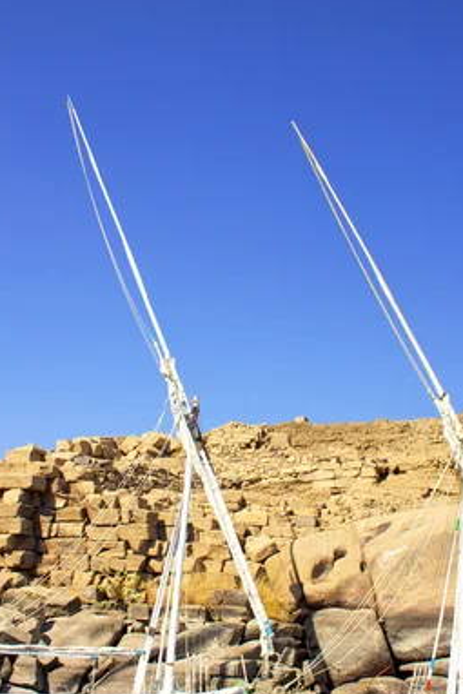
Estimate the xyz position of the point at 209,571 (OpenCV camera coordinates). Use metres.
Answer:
(-0.59, 6.05, 27.43)

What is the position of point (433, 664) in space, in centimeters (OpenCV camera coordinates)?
(441, 693, 2210)

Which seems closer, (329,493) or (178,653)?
(178,653)

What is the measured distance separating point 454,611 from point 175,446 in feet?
73.4

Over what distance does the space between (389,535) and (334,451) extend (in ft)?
71.0

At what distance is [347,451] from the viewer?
4651cm

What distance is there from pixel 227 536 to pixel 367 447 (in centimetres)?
2668

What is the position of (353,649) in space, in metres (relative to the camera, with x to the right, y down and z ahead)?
(2.91, 7.23, 24.19)

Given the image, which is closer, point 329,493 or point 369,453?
point 329,493

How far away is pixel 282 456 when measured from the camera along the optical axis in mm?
47075

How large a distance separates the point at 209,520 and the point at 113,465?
6.68m

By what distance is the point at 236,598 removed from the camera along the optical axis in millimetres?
25883

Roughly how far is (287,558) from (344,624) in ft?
9.05

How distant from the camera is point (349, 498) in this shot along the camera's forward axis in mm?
35161

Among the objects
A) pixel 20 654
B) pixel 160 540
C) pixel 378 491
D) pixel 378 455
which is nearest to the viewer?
pixel 20 654

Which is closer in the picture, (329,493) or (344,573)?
(344,573)

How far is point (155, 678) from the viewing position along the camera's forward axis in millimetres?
21814

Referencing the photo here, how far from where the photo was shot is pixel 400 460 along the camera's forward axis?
131 ft

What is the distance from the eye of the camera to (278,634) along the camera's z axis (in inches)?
974

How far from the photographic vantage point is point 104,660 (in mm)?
23585

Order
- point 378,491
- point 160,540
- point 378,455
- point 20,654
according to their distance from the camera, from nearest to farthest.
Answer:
1. point 20,654
2. point 160,540
3. point 378,491
4. point 378,455

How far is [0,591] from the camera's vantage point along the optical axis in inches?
1080

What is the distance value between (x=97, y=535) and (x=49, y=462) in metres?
3.53
